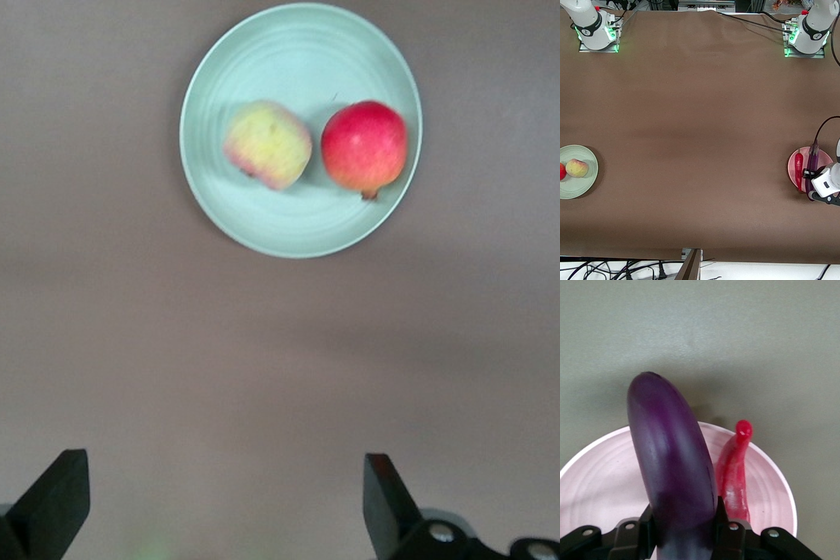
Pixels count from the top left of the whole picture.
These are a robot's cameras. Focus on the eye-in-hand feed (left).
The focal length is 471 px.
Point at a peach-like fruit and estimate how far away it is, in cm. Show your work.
Position in the image: (268, 143)
Endpoints: (231, 119), (304, 167)
Apparent size = sqrt((304 - 231)^2 + (167 - 119)^2) = 87 px
Actual size ≈ 7.8 cm
Distance from the camera = focal length * actual size / apparent size = 471 * 7.8 / 87 = 42.2 cm
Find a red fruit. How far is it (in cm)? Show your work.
Position in the image: (364, 148)
Endpoints: (333, 178), (397, 114)
Apparent size = sqrt((397 - 333)^2 + (178 - 114)^2) = 91 px
Actual size ≈ 7.7 cm
Distance from the camera = focal length * actual size / apparent size = 471 * 7.7 / 91 = 39.9 cm
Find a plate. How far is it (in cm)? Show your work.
Position in the image: (294, 49)
Endpoints: (179, 130), (422, 130)
Apparent size = 422 - 179 = 243 px
Actual size ≈ 22.6 cm
Distance from the camera = focal length * actual size / apparent size = 471 * 22.6 / 243 = 43.8 cm
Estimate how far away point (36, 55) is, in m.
0.429
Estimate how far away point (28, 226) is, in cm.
48.3
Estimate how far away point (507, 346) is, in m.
0.542
